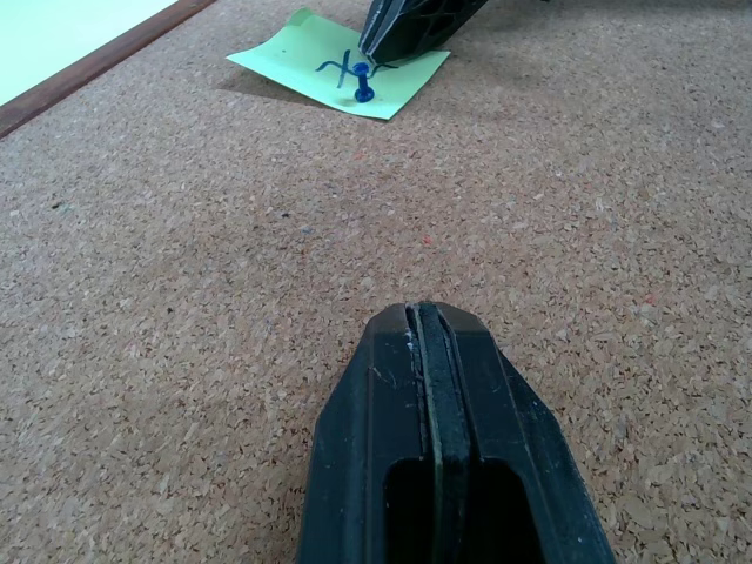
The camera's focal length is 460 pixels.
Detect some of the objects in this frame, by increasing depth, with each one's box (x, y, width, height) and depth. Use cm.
1. blue push pin: [352, 62, 23, 41], 17.4 cm
2. green sticky note: [228, 8, 221, 112], 19.9 cm

